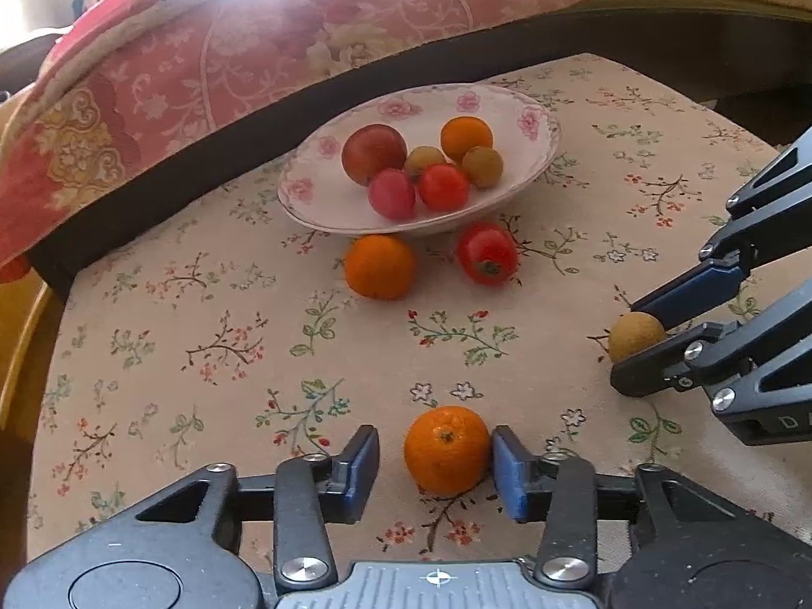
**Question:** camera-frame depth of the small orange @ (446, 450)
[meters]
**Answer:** 0.142 m

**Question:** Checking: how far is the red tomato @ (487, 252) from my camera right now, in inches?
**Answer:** 8.1 in

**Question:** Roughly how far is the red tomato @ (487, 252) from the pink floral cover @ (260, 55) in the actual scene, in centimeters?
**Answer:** 27.7 cm

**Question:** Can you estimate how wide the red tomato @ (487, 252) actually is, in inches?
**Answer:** 1.1 in

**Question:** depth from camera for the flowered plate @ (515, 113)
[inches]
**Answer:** 11.1 in

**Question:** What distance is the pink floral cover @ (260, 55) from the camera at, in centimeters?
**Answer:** 29.7 cm

